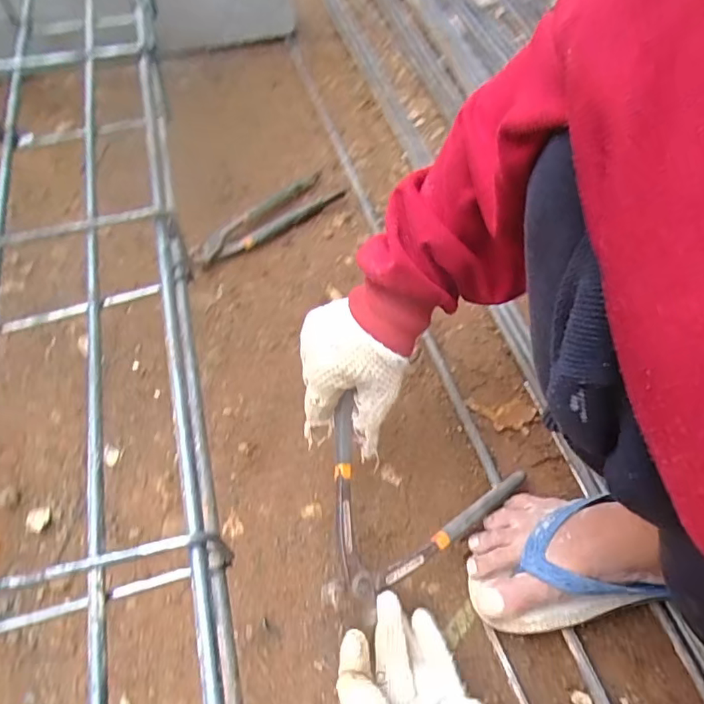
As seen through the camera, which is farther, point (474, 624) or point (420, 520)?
point (420, 520)

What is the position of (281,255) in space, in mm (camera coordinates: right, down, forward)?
(-88, -119, 662)

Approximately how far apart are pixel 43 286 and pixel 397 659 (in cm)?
56.5

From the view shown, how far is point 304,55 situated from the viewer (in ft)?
2.88

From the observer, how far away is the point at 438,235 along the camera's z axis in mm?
363

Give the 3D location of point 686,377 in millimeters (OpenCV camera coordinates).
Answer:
(99, 7, 158)

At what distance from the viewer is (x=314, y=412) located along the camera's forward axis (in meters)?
0.43

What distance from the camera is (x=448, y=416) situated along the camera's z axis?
55.0cm

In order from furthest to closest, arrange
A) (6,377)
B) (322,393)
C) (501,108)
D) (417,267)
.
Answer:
(6,377) > (322,393) > (417,267) > (501,108)

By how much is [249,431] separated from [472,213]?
308 mm

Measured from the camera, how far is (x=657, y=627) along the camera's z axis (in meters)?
0.45

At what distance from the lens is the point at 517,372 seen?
57.6 centimetres

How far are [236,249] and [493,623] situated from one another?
0.49 metres

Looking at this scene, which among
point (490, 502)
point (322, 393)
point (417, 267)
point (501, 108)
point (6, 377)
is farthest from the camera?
point (6, 377)

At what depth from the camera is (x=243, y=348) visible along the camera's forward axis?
0.60m

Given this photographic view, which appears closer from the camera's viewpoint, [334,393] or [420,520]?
[334,393]

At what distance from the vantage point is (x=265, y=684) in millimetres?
418

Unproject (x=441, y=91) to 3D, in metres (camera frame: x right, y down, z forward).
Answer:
(0.138, -0.402, 0.823)

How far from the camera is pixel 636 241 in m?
0.16

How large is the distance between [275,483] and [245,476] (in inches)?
1.16

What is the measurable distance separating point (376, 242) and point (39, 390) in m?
0.40
